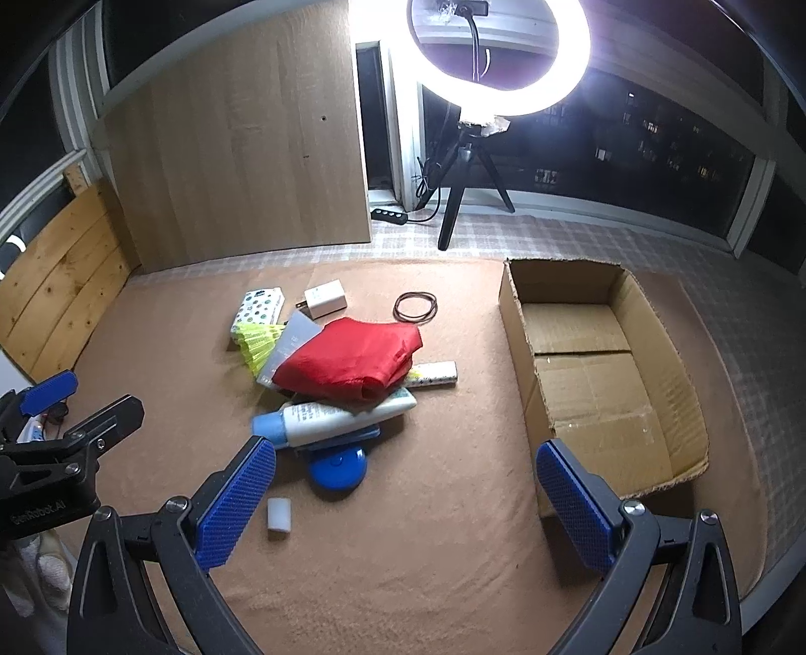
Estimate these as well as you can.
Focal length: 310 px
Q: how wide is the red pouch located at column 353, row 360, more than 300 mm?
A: No
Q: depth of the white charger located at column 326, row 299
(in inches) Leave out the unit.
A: 14.2
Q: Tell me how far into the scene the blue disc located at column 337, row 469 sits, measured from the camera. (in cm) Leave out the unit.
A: 24.4
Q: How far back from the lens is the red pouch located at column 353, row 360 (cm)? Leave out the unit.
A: 27.0
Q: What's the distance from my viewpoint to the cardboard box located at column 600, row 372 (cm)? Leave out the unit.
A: 28.9
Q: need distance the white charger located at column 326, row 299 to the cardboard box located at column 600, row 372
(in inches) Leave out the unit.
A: 12.8
